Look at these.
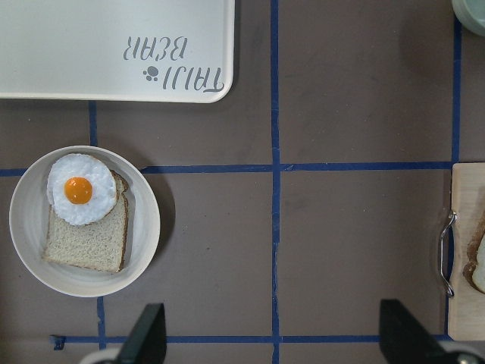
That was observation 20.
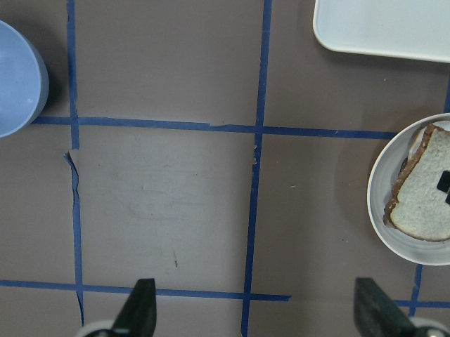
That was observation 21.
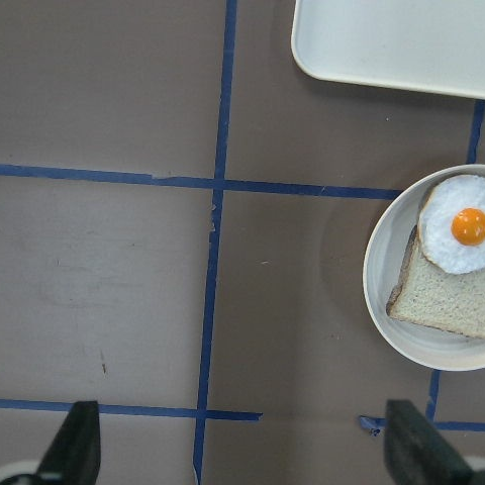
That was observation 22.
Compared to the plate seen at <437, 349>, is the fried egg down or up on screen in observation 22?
up
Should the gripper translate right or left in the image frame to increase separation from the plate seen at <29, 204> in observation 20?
right
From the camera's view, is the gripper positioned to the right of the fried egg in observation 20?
Yes.
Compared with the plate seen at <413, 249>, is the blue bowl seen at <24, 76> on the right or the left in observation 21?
left
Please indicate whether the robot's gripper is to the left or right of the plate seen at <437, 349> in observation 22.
left
